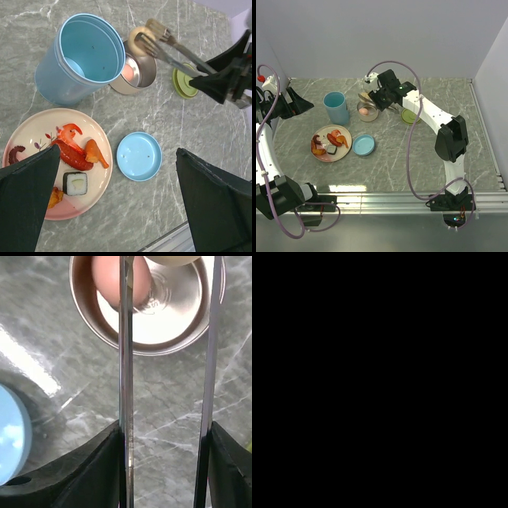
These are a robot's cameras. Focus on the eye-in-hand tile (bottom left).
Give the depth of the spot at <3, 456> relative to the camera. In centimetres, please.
29.8 centimetres
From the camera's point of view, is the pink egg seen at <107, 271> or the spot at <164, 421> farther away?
the spot at <164, 421>
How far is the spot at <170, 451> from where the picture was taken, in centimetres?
30.6 centimetres
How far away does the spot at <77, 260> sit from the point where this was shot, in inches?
9.1 inches
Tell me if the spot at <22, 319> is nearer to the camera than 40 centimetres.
yes
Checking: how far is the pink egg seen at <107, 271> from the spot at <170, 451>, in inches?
7.1 inches
